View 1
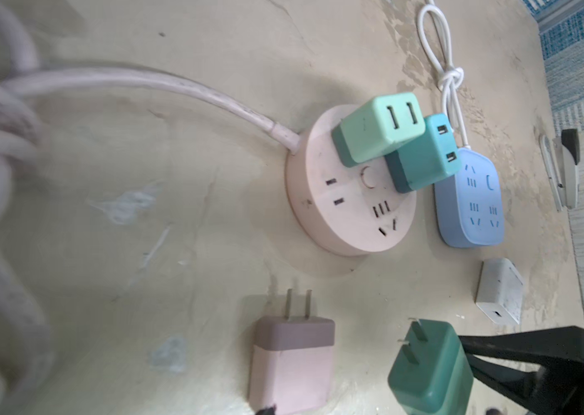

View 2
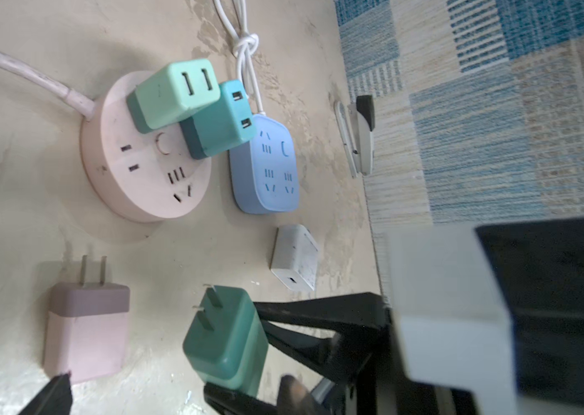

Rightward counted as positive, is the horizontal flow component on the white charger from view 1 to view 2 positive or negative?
negative
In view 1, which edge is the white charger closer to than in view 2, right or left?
right
